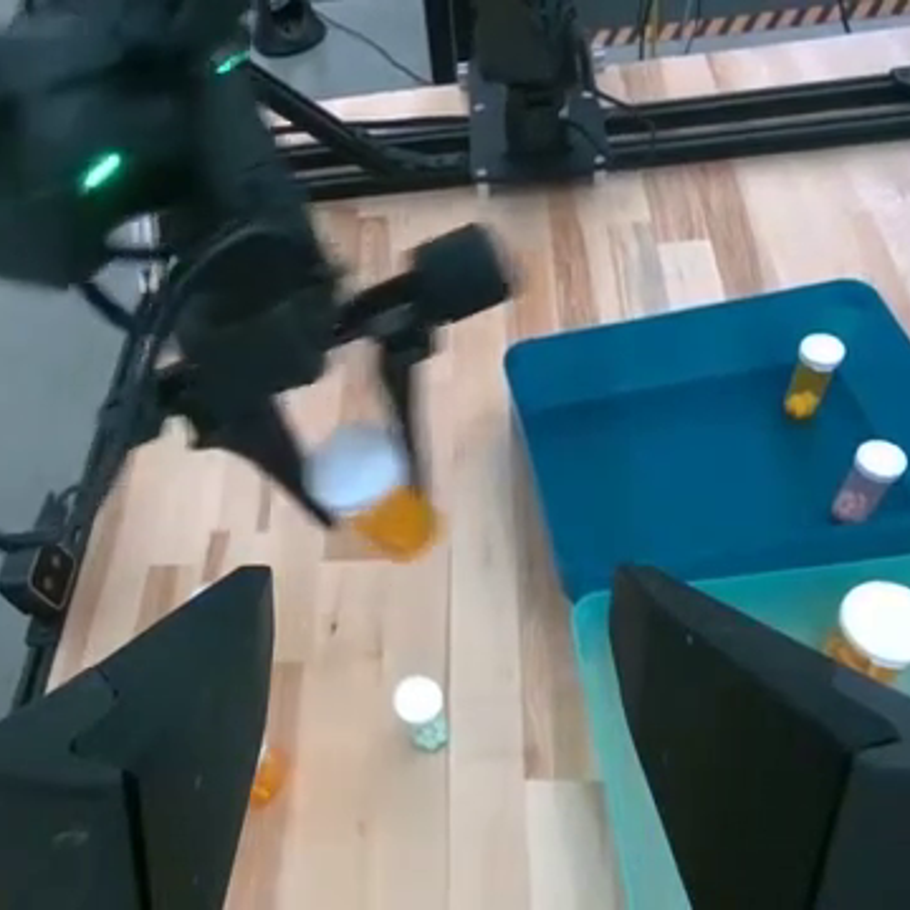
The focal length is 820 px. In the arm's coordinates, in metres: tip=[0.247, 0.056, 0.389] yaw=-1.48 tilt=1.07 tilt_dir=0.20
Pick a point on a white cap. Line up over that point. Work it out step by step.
White cap: at (377, 494)
Where the gripper would land: below the picture
Gap right in the picture ≈ -0.041 m
Gap up in the picture ≈ 0.163 m
Picture right, in the arm's axes = (cos(yaw), sin(yaw)) = (cos(-1.48), sin(-1.48)) = (0.091, -0.996)
Picture up, in the arm's axes = (-sin(yaw), cos(yaw)) = (0.996, 0.091)
Move = gap right × picture right + gap up × picture up = -0.041 × (0.091, -0.996) + 0.163 × (0.996, 0.091) = (0.159, 0.056) m
Target = tip + move = (0.247, 0.056) + (0.159, 0.056) = (0.406, 0.112) m
Distance to move = √(0.159² + 0.056²) = 0.169 m
Lined up to begin with (within 0.02 m)? 0.169 ≥ 0.02, so no
